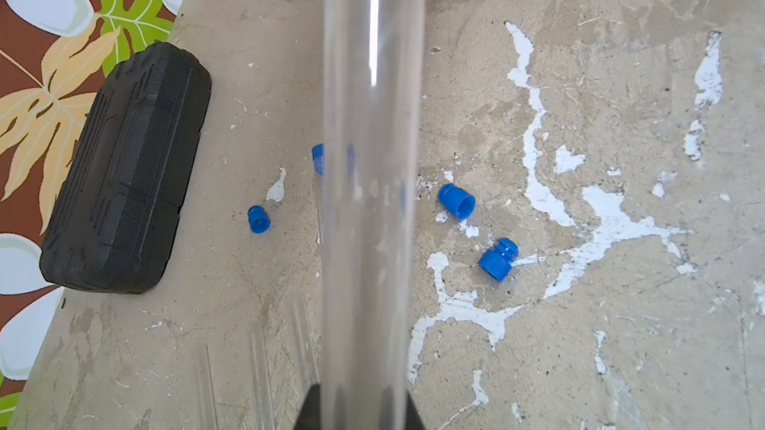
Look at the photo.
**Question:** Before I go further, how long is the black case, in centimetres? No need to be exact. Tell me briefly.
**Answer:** Taking its longest dimension, the black case measures about 24 cm.

